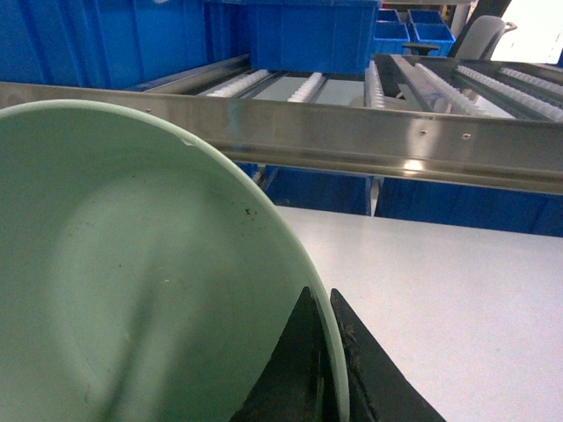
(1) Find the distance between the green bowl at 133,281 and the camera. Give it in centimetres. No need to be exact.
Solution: 12
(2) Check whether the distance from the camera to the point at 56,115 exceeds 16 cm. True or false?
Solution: False
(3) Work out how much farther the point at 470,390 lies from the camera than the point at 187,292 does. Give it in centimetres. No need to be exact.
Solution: 26
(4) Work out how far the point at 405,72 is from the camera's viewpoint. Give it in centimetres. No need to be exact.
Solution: 100
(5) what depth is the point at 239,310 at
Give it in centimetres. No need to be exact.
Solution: 11
